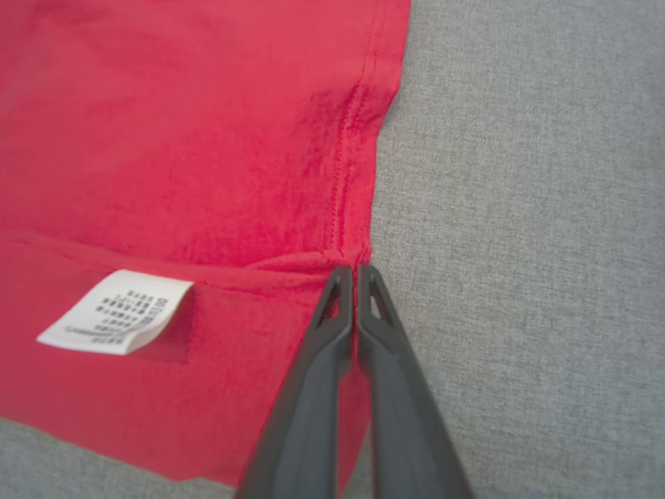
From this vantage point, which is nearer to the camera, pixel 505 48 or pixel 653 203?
pixel 653 203

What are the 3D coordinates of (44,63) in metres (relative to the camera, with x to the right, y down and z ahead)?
(-0.146, -0.095, 0.169)

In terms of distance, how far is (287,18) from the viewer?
0.168 metres

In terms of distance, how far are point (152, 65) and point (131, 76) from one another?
11 mm

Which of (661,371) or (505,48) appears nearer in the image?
(661,371)

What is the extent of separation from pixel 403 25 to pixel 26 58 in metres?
0.195

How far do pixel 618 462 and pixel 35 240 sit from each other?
0.798ft

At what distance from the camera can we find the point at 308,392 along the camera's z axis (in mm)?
64

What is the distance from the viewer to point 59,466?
131 millimetres

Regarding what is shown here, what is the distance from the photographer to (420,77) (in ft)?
0.554

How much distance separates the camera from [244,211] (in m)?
0.138

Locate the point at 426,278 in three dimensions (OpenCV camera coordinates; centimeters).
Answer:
(3.8, 1.2, 13.9)

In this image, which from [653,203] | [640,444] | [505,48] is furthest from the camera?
[505,48]

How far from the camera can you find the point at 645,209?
0.144 metres

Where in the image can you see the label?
(116, 312)

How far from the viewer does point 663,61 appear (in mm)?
171

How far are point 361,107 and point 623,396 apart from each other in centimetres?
15.7

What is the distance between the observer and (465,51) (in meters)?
0.174
